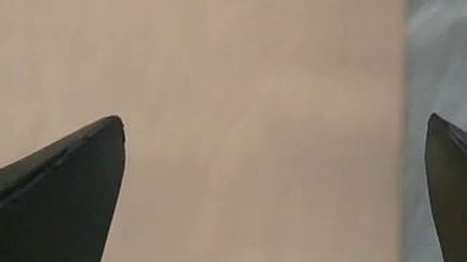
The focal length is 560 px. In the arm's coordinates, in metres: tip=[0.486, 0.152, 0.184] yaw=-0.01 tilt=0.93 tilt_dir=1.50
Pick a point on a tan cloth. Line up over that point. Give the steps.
Tan cloth: at (231, 22)
Where the gripper would land: (261, 112)
Offset right in the picture ≈ -0.018 m
Offset up in the picture ≈ 0.051 m
Picture right, in the arm's axes = (cos(yaw), sin(yaw)) = (cos(-0.01), sin(-0.01)) = (1.000, -0.010)
Picture up, in the arm's axes = (-sin(yaw), cos(yaw)) = (0.010, 1.000)
Move = offset right × picture right + offset up × picture up = -0.018 × (1.000, -0.010) + 0.051 × (0.010, 1.000) = (-0.017, 0.051) m
Goal = tip + move = (0.486, 0.152) + (-0.017, 0.051) = (0.469, 0.203) m
Distance to move = √((-0.017)² + 0.051²) = 0.054 m
Lined up already (within 0.02 m)? 0.054 ≥ 0.02, so no
